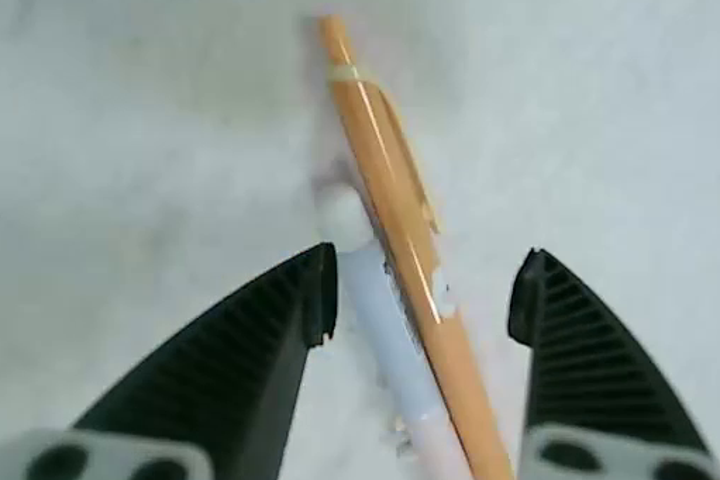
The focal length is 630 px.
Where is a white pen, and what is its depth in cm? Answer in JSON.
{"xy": [364, 273], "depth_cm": 16.0}
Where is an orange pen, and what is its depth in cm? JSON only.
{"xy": [386, 163], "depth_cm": 15.5}
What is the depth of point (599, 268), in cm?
18.0
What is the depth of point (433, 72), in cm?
15.9
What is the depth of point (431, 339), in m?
0.17
